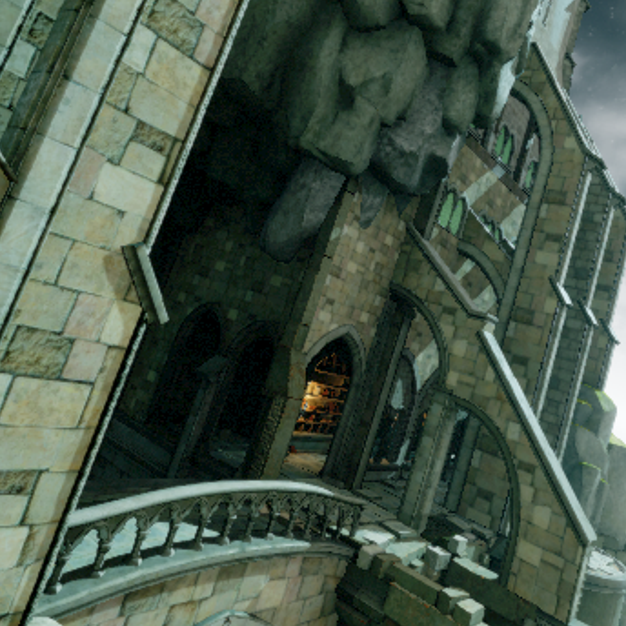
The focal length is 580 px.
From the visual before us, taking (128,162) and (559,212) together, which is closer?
(128,162)

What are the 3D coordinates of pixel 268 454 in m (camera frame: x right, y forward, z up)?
(-1.21, 19.56, -4.31)

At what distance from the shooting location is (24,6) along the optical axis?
11.6 metres

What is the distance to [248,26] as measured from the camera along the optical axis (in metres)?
19.0

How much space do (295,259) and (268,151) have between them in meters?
3.98

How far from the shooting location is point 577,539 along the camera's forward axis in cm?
1670

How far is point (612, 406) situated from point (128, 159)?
27.2 metres

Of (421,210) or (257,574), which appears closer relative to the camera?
(257,574)

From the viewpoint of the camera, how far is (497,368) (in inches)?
758

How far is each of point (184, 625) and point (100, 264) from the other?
7.98 metres

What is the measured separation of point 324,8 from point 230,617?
17.7 m

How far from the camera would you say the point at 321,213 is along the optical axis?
2035 cm

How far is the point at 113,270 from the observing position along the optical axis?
31.5 feet

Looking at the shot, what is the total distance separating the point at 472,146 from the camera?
2514 cm

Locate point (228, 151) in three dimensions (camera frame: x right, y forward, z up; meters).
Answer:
(-2.99, 21.76, 6.04)

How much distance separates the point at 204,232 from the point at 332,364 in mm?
8129

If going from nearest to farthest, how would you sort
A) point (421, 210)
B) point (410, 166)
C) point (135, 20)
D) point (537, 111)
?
point (135, 20), point (410, 166), point (421, 210), point (537, 111)

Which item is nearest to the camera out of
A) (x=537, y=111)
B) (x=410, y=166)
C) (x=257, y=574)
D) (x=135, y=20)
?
(x=135, y=20)

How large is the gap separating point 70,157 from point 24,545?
5679 mm

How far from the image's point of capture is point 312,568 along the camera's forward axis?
16.0 metres

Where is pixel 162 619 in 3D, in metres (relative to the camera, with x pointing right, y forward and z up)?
(-2.73, 12.81, -5.83)

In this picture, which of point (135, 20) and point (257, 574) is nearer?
point (135, 20)

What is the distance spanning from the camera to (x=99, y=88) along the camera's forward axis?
8650 mm
